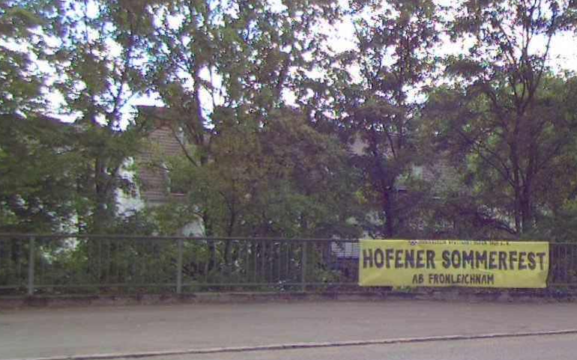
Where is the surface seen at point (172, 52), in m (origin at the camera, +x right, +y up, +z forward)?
(-2.74, 2.99, 19.18)

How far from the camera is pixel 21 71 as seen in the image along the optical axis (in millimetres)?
14995

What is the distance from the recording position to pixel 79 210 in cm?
1452

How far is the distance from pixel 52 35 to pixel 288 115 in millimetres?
4674

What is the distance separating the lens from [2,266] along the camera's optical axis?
13.3m

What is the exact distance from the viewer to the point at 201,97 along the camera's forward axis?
19.2m

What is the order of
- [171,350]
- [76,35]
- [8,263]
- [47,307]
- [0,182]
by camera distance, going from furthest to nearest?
1. [76,35]
2. [0,182]
3. [8,263]
4. [47,307]
5. [171,350]

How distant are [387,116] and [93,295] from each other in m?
8.75

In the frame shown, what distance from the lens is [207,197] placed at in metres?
17.9

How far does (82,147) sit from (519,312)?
8592mm

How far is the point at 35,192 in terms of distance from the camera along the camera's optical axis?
14.4 m

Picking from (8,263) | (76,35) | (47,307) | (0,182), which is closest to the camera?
(47,307)

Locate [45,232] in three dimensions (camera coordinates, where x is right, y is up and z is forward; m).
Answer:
(-4.24, -0.92, 14.10)

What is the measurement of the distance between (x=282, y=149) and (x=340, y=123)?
3940mm

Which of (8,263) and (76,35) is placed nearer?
(8,263)

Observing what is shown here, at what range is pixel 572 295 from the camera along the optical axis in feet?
47.4

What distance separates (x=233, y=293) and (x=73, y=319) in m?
4.03

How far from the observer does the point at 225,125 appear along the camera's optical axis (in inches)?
608

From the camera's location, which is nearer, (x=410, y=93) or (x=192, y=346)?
(x=192, y=346)

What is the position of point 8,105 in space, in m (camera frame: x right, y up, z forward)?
(-4.62, 1.17, 13.56)

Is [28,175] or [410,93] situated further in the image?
[410,93]

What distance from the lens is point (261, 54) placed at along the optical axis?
17.4 meters

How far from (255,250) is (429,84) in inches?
251
